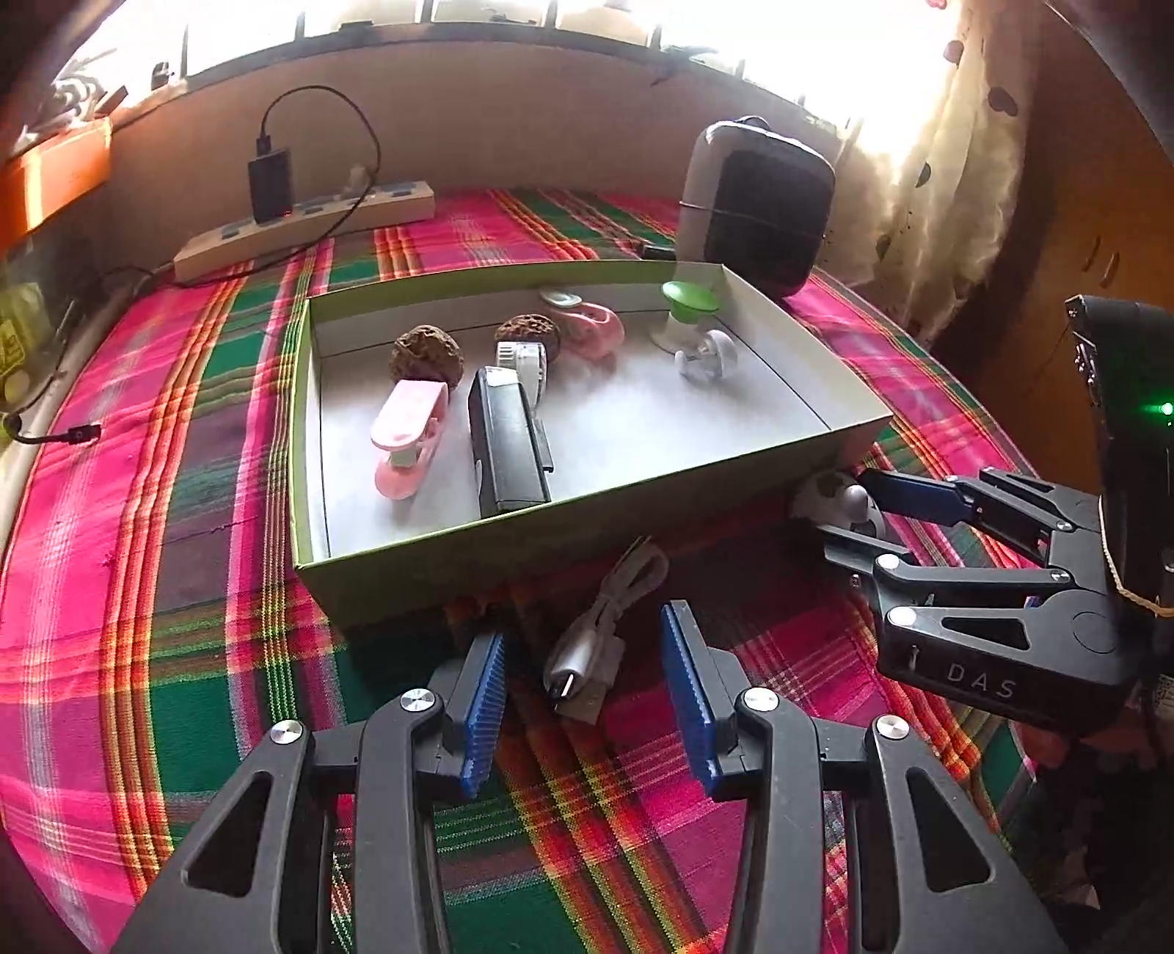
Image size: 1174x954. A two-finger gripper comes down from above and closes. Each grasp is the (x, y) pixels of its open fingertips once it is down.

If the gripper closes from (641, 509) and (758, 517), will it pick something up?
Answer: No

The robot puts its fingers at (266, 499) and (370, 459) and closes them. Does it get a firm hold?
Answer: Yes

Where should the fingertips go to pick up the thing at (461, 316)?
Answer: [[669, 467], [739, 565]]

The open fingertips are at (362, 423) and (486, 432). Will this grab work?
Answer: Yes

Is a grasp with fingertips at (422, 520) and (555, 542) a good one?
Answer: No

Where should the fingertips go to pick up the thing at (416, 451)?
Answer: [[365, 444], [466, 454]]

